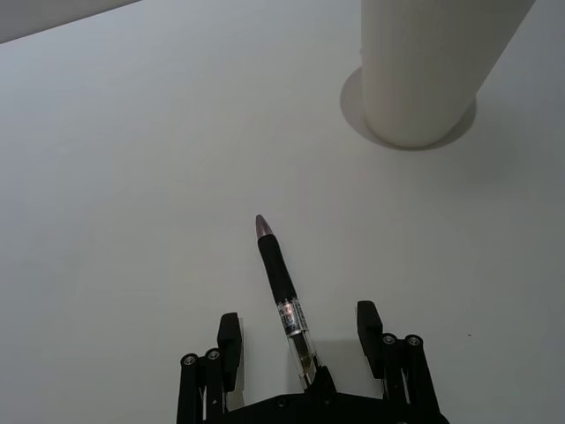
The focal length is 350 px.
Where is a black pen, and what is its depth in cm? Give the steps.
Position in the image: (283, 291)
Endpoints: (276, 303), (297, 296)
Size in pixels = √((297 - 276)² + (303 - 296)²) = 22 px
Actual size ≈ 1.1 cm
Depth = focal length × actual size / size in pixels = 350 × 1.1 / 22 = 17.5 cm
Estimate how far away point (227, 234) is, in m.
0.199
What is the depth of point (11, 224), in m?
0.207
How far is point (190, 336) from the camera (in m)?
0.179
